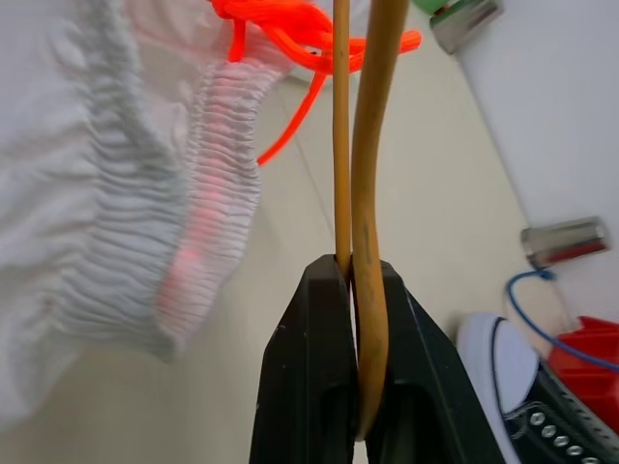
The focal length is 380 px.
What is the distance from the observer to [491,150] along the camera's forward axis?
56.6cm

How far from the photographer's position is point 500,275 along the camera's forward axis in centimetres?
44.9

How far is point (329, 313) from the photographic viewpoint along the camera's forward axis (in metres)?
0.068

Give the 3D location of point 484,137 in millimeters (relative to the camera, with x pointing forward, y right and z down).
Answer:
(563, 264, -140)

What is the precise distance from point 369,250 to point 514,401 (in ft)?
0.989

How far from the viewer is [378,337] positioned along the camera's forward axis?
2.48 inches

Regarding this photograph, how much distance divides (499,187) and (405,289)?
0.537m

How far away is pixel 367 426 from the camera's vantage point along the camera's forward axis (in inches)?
2.54

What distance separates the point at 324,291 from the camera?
0.073m

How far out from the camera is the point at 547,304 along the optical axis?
20.11 inches

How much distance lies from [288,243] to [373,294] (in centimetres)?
16.6

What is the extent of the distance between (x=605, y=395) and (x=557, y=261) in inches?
8.83

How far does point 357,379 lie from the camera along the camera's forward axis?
63 millimetres

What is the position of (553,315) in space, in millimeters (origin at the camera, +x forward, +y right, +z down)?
(509, 333, 113)

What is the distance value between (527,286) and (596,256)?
0.104 metres

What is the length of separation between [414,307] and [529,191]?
56.7 cm

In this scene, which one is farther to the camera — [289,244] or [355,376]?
[289,244]

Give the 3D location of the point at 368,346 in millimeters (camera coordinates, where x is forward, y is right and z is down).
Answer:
(63, 10, 19)

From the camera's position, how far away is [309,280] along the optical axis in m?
0.076

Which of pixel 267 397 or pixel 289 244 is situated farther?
pixel 289 244
